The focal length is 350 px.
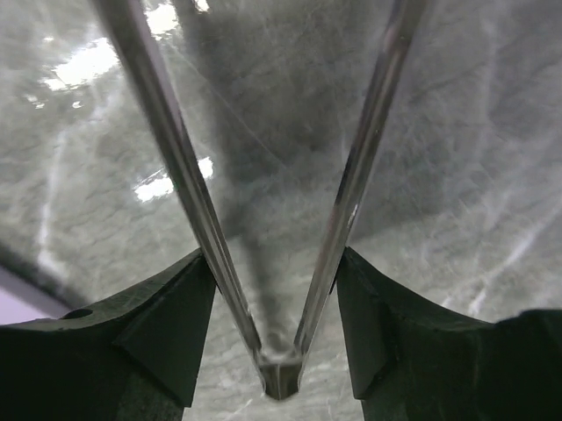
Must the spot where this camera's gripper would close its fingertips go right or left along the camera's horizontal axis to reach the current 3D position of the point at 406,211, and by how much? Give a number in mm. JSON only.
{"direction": "right", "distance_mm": 54}

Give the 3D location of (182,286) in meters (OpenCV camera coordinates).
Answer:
(-0.031, 0.023, 0.103)

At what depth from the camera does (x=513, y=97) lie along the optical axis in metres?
0.112

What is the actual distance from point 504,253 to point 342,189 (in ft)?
0.273

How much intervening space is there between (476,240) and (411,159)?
0.055 metres

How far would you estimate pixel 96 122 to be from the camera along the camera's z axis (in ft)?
0.401

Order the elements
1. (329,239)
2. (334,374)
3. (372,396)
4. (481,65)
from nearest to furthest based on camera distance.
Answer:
(372,396)
(481,65)
(329,239)
(334,374)

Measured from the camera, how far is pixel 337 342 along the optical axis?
0.668ft

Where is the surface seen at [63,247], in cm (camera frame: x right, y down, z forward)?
(-10.6, 1.9, 16.2)

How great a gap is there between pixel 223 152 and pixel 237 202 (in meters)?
0.023

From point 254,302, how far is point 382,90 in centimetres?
12.2

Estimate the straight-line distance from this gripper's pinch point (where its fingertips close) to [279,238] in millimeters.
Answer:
7

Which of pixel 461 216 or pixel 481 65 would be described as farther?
pixel 461 216

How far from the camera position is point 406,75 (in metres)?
0.109

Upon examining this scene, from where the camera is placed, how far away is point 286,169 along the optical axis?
5.17 inches

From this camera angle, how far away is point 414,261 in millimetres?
160

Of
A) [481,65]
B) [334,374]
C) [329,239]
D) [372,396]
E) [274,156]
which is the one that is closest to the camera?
[372,396]

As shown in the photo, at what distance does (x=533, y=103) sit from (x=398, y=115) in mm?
44

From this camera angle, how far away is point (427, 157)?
0.126 metres

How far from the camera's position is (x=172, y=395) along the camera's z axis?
0.095 meters

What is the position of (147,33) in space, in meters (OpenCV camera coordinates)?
(-0.042, -0.053, 0.103)

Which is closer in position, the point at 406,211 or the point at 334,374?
the point at 406,211

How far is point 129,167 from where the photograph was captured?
0.438 feet

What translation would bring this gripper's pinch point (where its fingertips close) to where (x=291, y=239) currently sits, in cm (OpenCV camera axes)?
(0.7, -0.5, 0.4)

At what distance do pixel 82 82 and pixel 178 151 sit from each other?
0.123ft

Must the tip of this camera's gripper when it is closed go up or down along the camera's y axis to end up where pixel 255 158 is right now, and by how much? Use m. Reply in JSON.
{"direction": "up", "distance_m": 0.037}

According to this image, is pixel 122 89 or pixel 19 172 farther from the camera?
pixel 19 172
